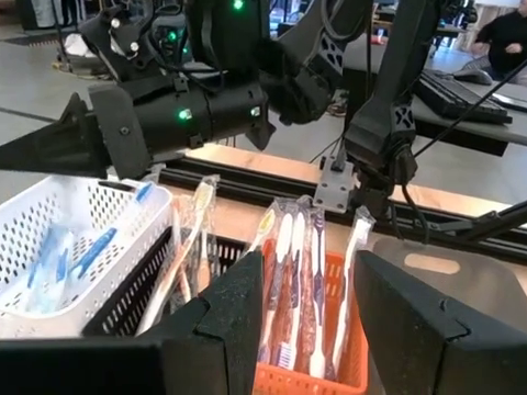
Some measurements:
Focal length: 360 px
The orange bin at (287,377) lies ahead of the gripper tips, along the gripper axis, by 10.8 centimeters.
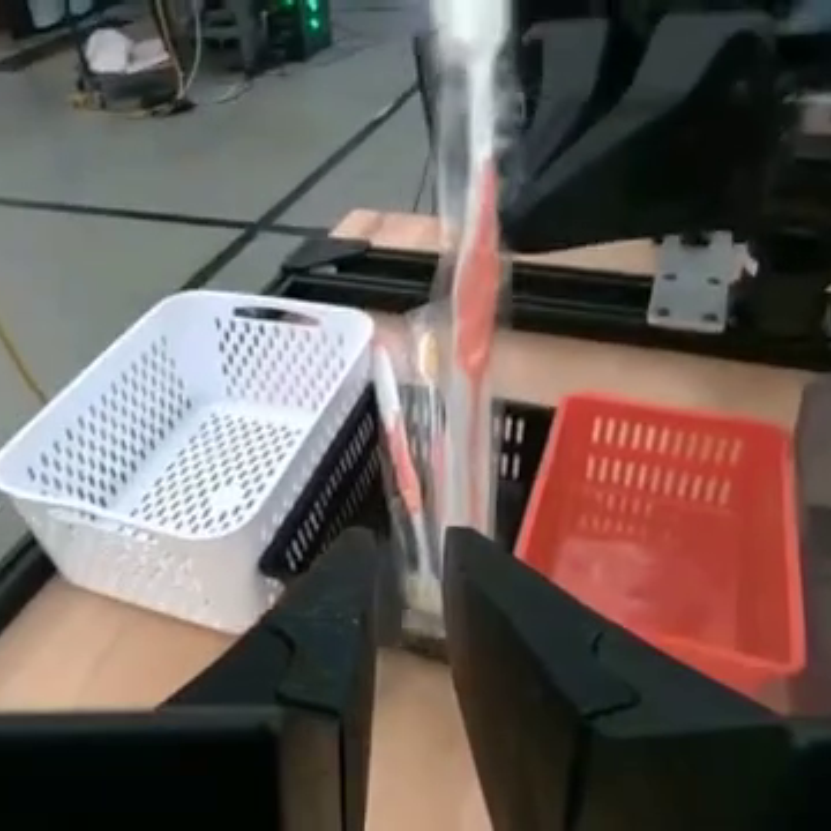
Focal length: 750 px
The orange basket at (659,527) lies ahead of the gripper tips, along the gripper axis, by 26.3 centimeters.
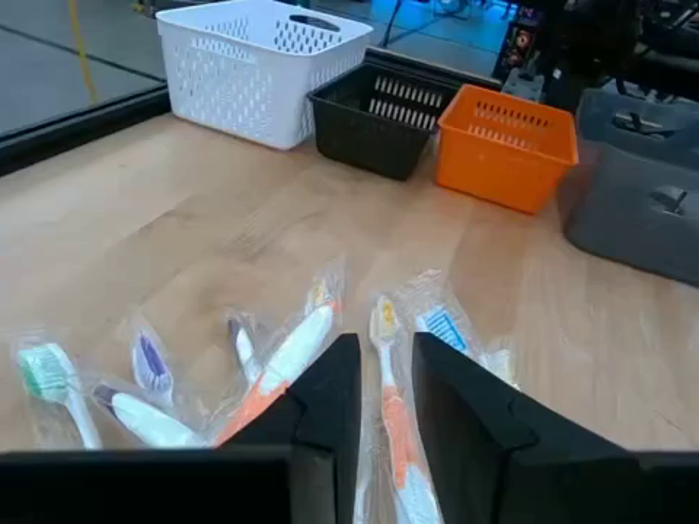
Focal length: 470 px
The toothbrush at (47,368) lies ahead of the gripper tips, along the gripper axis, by 6.8 centimeters.
